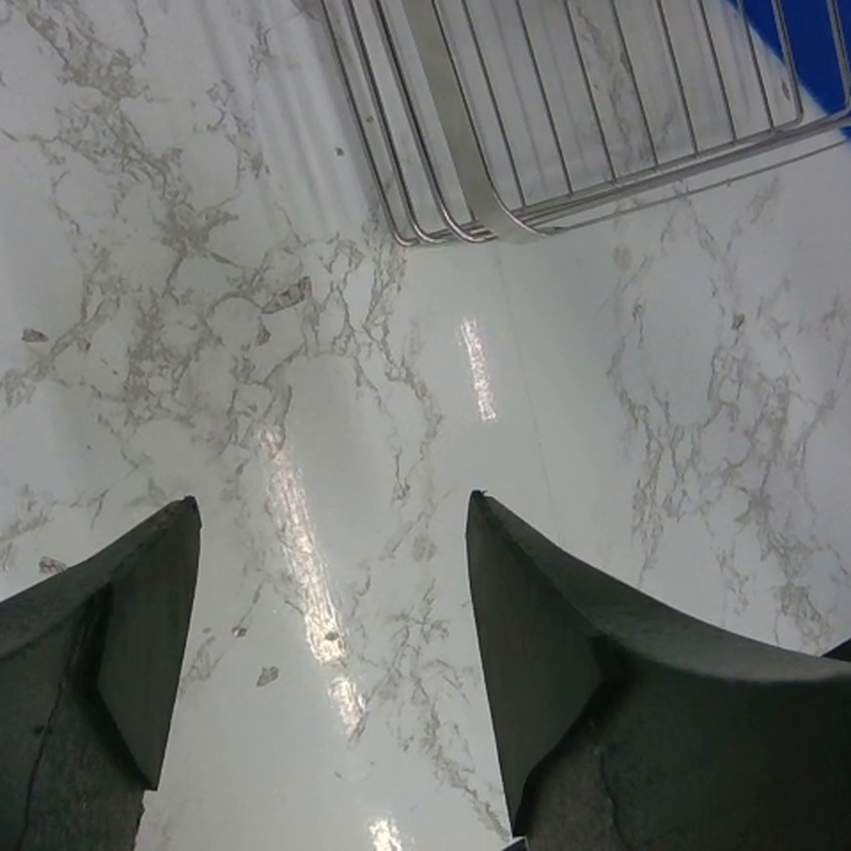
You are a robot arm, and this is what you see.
Question: is the gripper right of the dish rack at (518, 119)
Answer: no

Question: What is the projected distance from the fingertips to the dish rack at (518, 119) along the approach direction? (in centimeters)
Answer: 26.4 centimeters

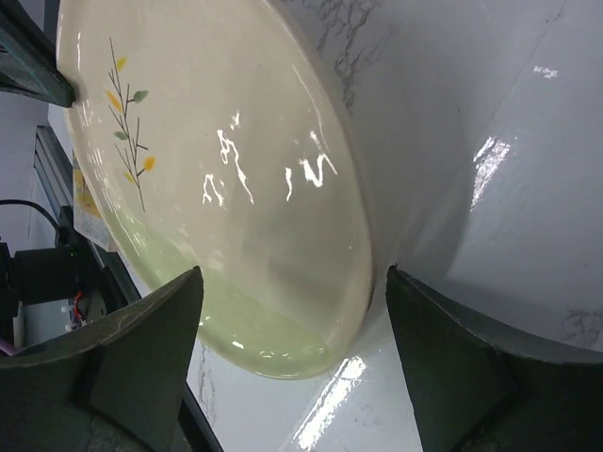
Question: is the gripper right of the plate at (217, 153)
Answer: yes

Question: What is the projected distance from the fingertips to the plate at (217, 153) along the approach direction? (in centimeters)
Answer: 4.8 centimeters

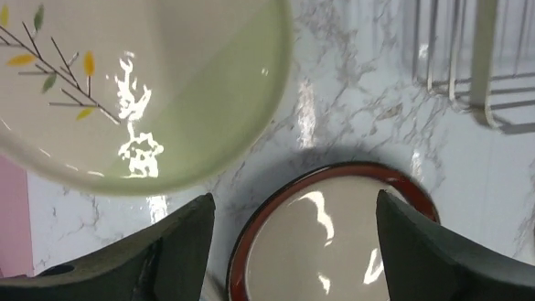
Question: is the gripper right of the red-rimmed plate at (307, 292)
Answer: no

Question: What is the projected distance from the fingertips to the pale yellow plate at (147, 42) along the approach direction? (in centimeters)
Answer: 12.4 centimeters

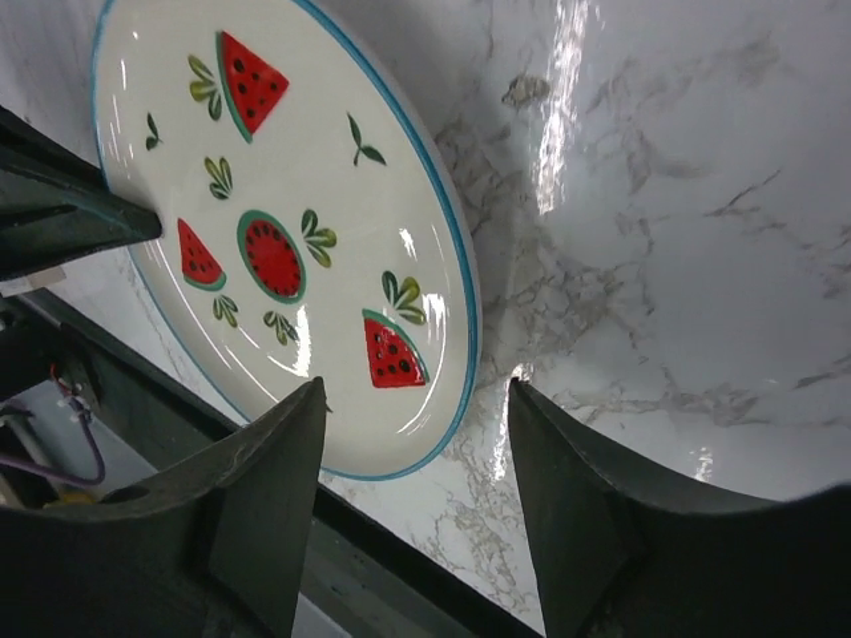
Question: is the gripper right of the watermelon-patterned plate at (311, 255)
Answer: yes

Question: What is the projected distance from the fingertips to the watermelon-patterned plate at (311, 255) along the approach direction? (in centimeters)
Answer: 6.8 centimeters

